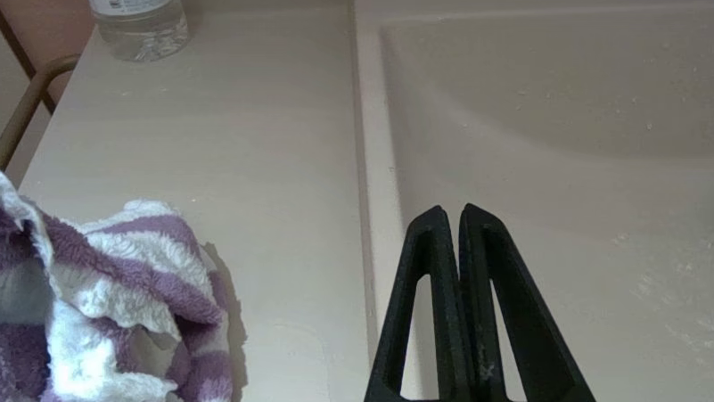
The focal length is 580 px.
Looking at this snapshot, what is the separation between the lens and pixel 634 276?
1.221ft

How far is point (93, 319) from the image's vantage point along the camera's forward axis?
197 millimetres

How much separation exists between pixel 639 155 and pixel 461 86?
6.03 inches

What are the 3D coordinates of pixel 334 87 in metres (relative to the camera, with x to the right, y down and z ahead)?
(-0.016, -0.090, 0.481)

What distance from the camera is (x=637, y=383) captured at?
0.316m

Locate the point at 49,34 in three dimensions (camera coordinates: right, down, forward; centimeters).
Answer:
(-29.0, -15.7, 58.8)

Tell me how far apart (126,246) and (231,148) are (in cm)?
19.5

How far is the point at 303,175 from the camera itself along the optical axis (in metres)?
0.409

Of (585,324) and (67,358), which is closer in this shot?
(67,358)

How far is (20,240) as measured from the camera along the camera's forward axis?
0.602 ft

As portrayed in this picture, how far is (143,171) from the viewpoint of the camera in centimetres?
41.7

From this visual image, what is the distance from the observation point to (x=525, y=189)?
1.423ft

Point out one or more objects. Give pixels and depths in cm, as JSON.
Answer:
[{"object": "counter", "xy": [241, 148], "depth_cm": 43.2}, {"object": "towel", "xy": [10, 352], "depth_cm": 18.4}]

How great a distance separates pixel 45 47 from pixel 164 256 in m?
0.432

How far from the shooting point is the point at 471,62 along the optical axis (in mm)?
445

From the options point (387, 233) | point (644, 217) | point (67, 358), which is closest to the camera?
point (67, 358)

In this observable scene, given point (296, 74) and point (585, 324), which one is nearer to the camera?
point (585, 324)

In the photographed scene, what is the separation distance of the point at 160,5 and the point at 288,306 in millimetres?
294
